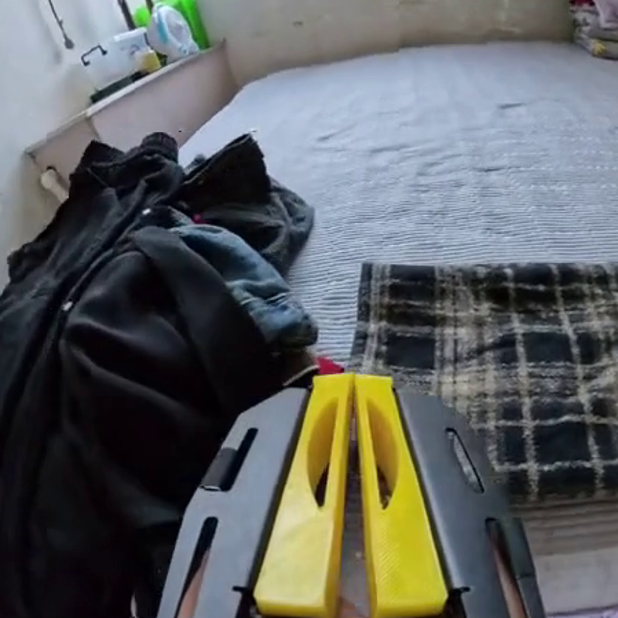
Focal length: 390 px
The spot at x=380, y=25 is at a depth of 177.9 cm.
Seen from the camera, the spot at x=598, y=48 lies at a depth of 118.2 cm.
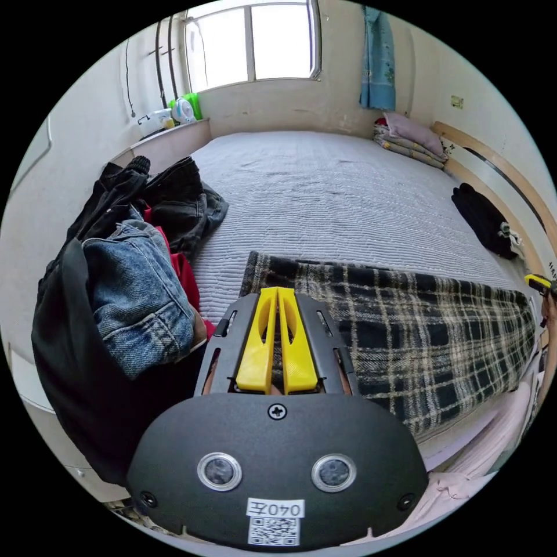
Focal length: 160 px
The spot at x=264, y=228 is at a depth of 38.6 cm.
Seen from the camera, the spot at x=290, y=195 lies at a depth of 47.7 cm.
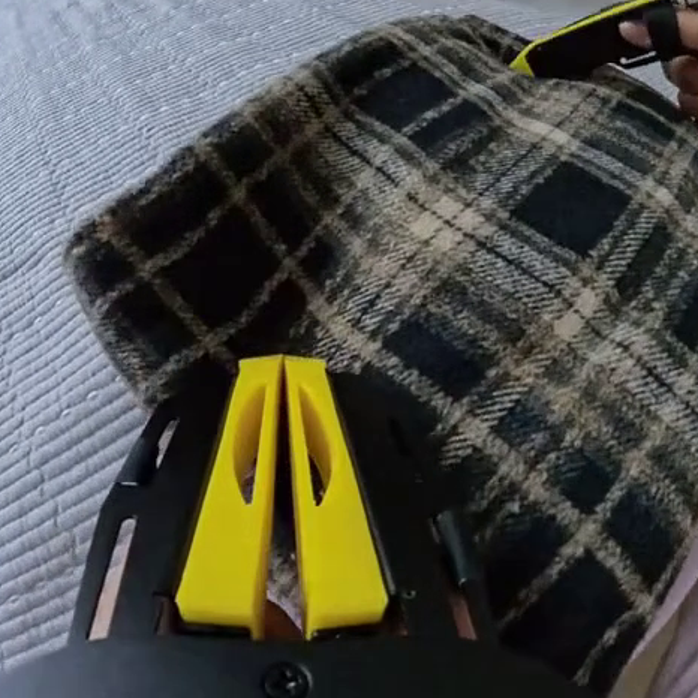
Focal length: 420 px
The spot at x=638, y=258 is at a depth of 15.8 cm.
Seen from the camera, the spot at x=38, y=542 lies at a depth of 17.1 cm.
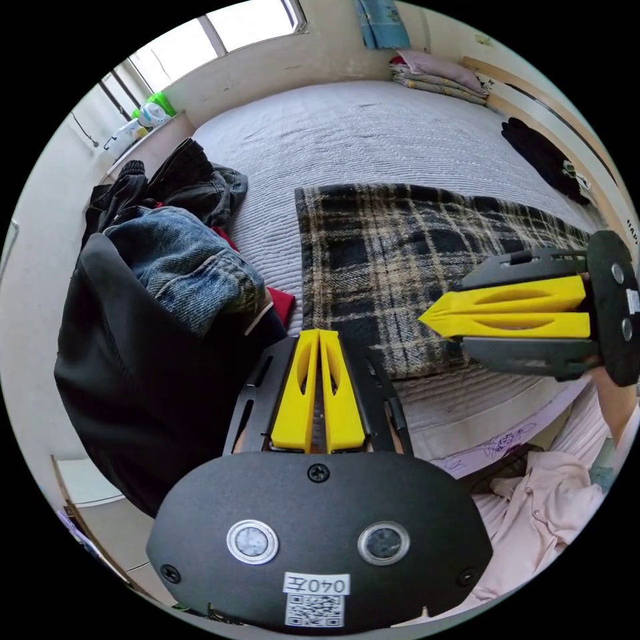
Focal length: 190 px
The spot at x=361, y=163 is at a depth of 32.0 cm.
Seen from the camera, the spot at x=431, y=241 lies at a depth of 21.2 cm.
